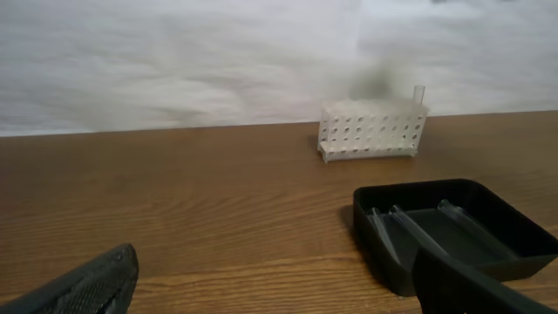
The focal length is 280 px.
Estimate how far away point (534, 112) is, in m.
0.737
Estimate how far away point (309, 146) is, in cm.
54.9
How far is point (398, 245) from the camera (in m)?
0.331
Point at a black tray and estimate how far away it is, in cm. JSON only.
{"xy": [491, 239], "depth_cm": 34.1}
